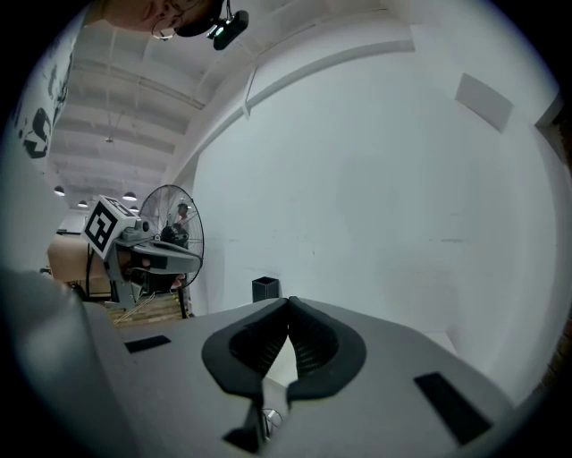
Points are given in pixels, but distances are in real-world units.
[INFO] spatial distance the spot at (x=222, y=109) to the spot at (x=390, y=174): 186.4 centimetres
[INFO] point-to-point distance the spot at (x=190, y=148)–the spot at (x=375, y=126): 259.3 centimetres
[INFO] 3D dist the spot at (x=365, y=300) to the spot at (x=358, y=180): 44.1 centimetres
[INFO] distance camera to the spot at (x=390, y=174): 39.3 centimetres
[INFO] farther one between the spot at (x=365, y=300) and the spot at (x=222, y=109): The spot at (x=222, y=109)
